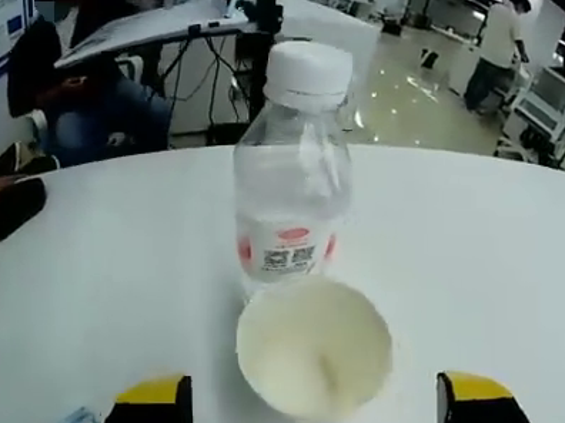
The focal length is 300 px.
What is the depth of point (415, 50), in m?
4.23
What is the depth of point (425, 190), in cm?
34.6
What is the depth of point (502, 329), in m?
0.23
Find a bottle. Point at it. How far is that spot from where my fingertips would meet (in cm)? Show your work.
Where the fingertips would meet: at (336, 373), depth ≈ 12.8 cm
Bottle: at (293, 163), depth ≈ 11.6 cm
Forward = object depth - fingertip depth = 11.6 - 12.8 = -1.2 cm
Right of the fingertips ≈ -1.8 cm
Down from the fingertips ≈ -9.0 cm
Total distance = √(forward² + right² + down²) = √((-1.2)² + (-1.8)² + (-9.0)²) = 9.3 cm
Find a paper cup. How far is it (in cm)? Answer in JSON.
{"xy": [314, 342], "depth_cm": 12.9}
